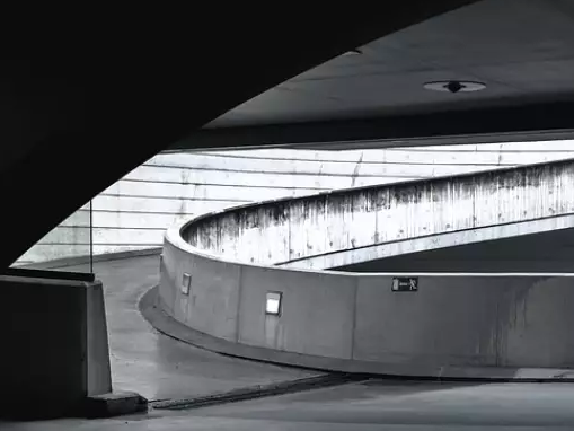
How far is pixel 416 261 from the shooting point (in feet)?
95.5

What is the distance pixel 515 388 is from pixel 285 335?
12.4ft

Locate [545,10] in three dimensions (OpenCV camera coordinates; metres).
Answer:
(1.69, -1.34, 7.66)

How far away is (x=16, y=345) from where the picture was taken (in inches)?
437

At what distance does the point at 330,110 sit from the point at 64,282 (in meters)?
3.55

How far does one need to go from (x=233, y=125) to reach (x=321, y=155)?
760 inches

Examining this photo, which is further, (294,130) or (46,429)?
(294,130)

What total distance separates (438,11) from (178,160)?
2777 cm

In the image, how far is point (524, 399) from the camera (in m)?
12.1

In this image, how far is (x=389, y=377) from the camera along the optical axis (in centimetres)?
1416

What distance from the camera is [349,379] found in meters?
14.1

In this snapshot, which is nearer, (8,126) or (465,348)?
(8,126)

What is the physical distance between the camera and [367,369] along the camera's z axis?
14.5 metres

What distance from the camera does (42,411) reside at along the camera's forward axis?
1095 centimetres

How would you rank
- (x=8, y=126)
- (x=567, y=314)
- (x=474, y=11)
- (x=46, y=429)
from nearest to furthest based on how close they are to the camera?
1. (x=8, y=126)
2. (x=474, y=11)
3. (x=46, y=429)
4. (x=567, y=314)

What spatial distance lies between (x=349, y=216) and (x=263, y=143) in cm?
1284

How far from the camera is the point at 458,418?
10.9m

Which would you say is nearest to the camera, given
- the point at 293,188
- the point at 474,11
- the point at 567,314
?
the point at 474,11

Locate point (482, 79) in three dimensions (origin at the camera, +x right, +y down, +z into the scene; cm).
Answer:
(174, -121, 1047)

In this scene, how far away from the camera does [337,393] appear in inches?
509

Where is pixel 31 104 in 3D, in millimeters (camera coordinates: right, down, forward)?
(-914, -397, 4372)

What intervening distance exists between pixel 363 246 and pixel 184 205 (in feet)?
21.3
